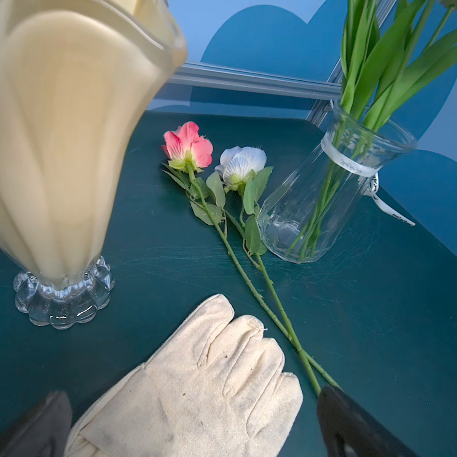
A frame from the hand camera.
Question: Side offset from my fingertips to the white ribbon seen at (340, 159)?
Answer: 154 millimeters right

Question: How far does the hand have to reach forward to get level with the white ribbon seen at (340, 159)?
Answer: approximately 217 millimeters

Question: The cream glove seen at (211, 398) - right of the hand or not?
Answer: yes

